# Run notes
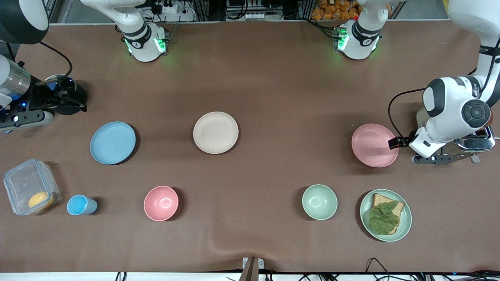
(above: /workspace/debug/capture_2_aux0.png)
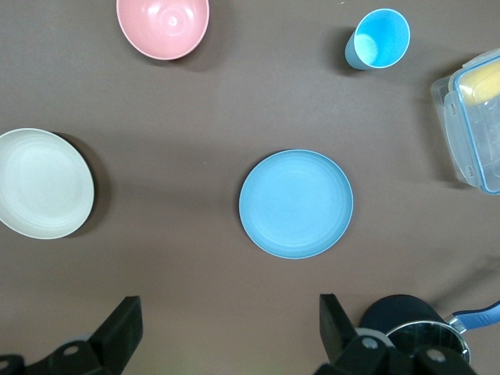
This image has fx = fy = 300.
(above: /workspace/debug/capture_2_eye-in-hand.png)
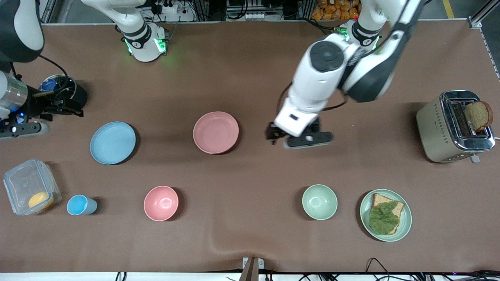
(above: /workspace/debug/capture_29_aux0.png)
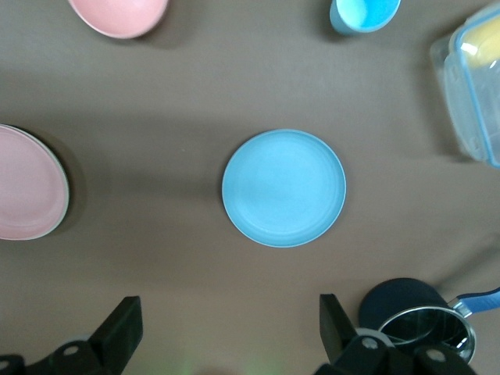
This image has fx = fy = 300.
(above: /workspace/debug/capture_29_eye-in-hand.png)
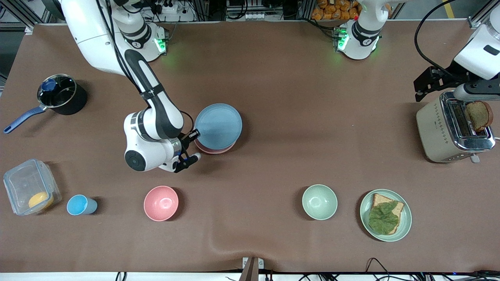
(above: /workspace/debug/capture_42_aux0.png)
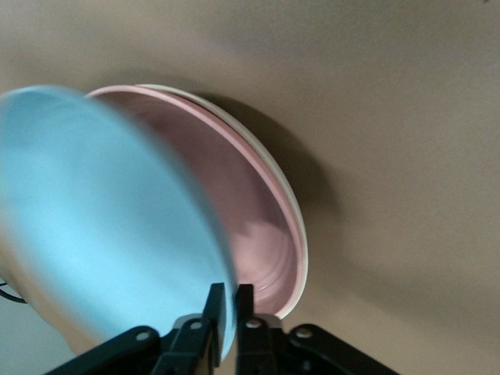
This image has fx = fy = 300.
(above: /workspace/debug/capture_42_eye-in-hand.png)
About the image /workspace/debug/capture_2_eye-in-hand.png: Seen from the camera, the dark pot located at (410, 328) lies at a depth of 52 centimetres.
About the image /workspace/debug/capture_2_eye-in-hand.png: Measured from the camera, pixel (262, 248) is 56 centimetres away.
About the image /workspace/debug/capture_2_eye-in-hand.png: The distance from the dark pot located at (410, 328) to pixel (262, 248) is 29 centimetres.
